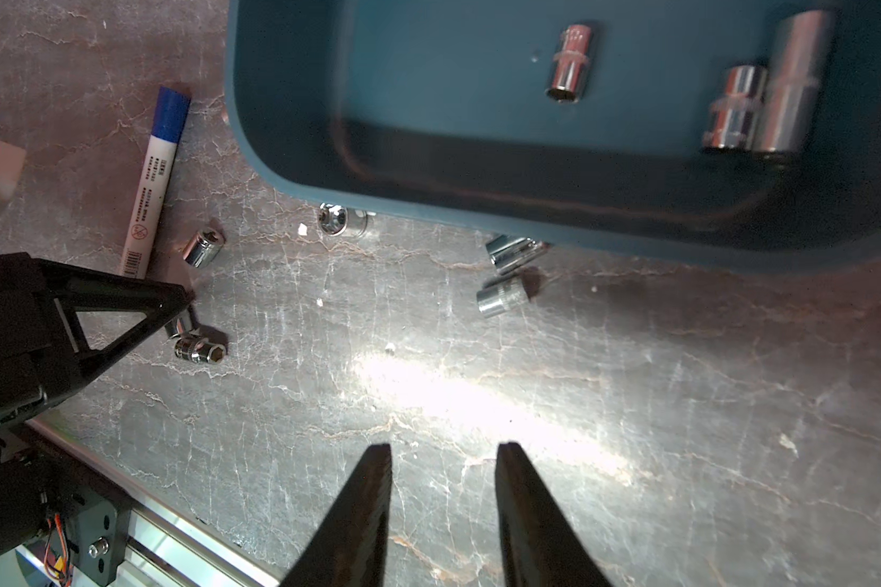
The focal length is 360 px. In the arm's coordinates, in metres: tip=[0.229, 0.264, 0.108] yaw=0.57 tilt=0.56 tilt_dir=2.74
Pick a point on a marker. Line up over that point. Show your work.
Marker: at (174, 104)
Spot straight below the gripper: (502, 364)
Gap right in the image ≈ -0.217 m
Gap up in the image ≈ 0.149 m
Image right, in the arm's axes = (cos(yaw), sin(yaw)) = (cos(0.57), sin(0.57)) = (0.842, 0.540)
Image up, in the arm's axes = (-sin(yaw), cos(yaw)) = (-0.540, 0.842)
Move = gap right · image right + gap up · image up = -0.217 · (0.842, 0.540) + 0.149 · (-0.540, 0.842) = (-0.263, 0.008) m
Target = tip + move = (0.229, 0.264) + (-0.263, 0.008) = (-0.034, 0.272) m
Length of the move = √((-0.263)² + 0.008²) = 0.263 m
Lined up before moving (within 0.02 m)? 0.263 ≥ 0.02, so no
